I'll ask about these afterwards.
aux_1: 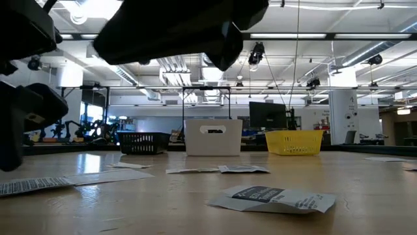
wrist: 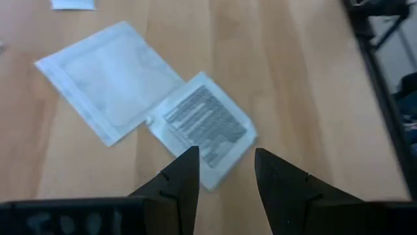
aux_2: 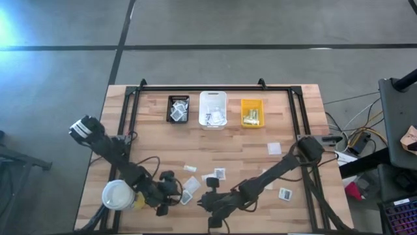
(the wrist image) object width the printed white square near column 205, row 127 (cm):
5.7
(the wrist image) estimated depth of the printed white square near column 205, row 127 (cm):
12.8
